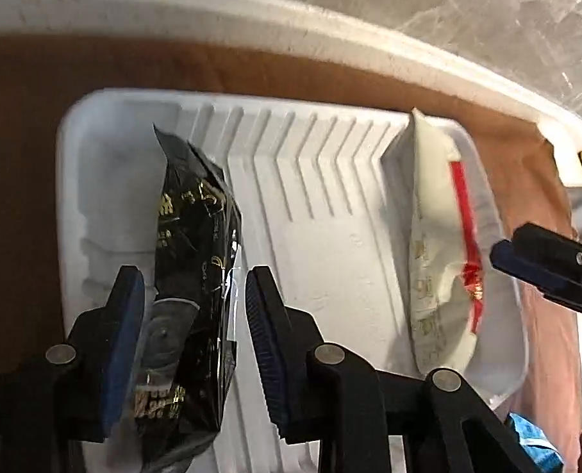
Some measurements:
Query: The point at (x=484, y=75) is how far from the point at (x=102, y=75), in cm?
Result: 30.6 cm.
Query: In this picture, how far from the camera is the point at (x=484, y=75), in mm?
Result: 301 mm.
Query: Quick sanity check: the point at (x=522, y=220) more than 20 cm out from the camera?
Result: Yes.
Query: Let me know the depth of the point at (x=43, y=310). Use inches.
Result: 5.1 in.
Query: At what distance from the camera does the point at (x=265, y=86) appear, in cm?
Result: 19.7 cm.
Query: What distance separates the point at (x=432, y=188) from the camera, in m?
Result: 0.231 m.
